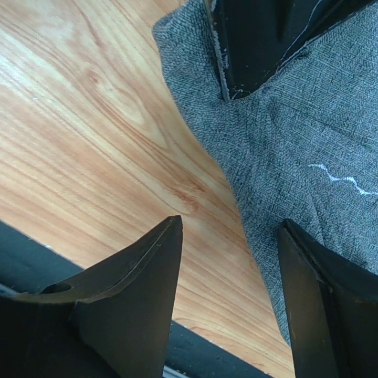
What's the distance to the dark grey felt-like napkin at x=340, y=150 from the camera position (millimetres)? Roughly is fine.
About 169 mm from the camera.
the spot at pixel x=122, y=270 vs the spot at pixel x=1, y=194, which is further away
The spot at pixel x=1, y=194 lies farther out.
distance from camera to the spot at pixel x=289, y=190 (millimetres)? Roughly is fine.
I'd say 162 mm.
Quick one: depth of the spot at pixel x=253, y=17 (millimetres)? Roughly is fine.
I'd say 104 mm.
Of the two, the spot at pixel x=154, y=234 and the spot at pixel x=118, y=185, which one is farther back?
The spot at pixel x=118, y=185 is deeper.
